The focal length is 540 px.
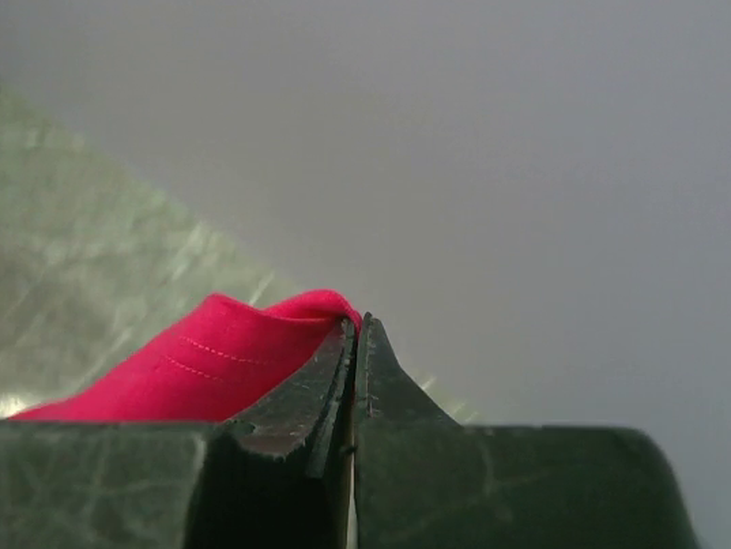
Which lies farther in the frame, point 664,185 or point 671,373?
point 671,373

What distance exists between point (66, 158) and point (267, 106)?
40.2 centimetres

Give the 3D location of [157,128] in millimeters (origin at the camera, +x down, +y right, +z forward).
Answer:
(-178, -254, 653)

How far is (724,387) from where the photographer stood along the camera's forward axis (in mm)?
426

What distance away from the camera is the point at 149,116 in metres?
0.65

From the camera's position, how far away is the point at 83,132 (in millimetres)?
764

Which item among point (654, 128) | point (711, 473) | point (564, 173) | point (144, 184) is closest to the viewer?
point (654, 128)

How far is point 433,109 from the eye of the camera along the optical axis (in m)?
0.42

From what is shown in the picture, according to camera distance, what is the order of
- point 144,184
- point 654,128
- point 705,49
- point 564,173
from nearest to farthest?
point 705,49
point 654,128
point 564,173
point 144,184

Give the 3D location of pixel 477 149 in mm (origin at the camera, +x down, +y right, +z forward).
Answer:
(-99, 88, 417)

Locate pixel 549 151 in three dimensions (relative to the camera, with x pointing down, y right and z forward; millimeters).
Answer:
(-89, 134, 384)

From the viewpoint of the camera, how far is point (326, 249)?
61.6 centimetres

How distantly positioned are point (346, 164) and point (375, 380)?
1.416ft

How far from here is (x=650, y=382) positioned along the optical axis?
1.536 feet

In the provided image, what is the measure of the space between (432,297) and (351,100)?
21.9 centimetres

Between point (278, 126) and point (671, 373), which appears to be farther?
point (278, 126)

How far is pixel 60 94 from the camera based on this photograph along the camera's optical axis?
73.5 centimetres

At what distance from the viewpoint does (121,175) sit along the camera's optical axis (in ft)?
2.49

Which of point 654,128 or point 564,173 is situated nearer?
point 654,128

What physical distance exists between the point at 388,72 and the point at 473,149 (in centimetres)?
9.0

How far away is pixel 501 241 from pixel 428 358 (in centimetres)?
22.2

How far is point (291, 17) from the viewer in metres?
0.44

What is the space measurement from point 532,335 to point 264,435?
478 millimetres
